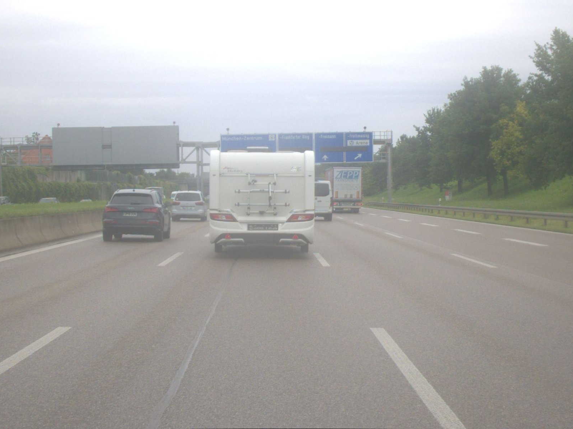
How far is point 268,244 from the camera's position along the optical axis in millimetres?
27613

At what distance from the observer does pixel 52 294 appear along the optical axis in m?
18.2

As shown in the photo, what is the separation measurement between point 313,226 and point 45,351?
616 inches

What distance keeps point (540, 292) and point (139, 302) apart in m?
6.48

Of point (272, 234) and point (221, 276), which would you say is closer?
point (221, 276)

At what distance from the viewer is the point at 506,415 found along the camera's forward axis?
8539 mm

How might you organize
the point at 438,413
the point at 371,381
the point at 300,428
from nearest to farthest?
the point at 300,428, the point at 438,413, the point at 371,381

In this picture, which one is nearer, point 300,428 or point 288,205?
point 300,428

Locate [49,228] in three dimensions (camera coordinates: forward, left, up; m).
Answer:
(36.00, 6.94, -0.40)

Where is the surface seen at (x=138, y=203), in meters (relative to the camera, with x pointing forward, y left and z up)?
(36.29, 4.37, 0.31)

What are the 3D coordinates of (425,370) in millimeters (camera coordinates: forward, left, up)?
(10766, -1217, -1360)

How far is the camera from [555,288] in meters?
20.2

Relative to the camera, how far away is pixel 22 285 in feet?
66.2

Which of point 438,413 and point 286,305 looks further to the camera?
point 286,305

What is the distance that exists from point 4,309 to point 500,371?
7.56 metres

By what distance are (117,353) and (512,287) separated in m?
10.1

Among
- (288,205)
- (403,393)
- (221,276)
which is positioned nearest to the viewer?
(403,393)

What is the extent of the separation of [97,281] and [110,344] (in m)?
8.93

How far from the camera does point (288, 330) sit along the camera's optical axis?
13.8 metres

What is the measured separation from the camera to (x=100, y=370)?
1061 centimetres

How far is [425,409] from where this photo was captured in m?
8.88

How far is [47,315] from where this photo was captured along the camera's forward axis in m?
15.2

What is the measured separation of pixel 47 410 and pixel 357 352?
4014 mm
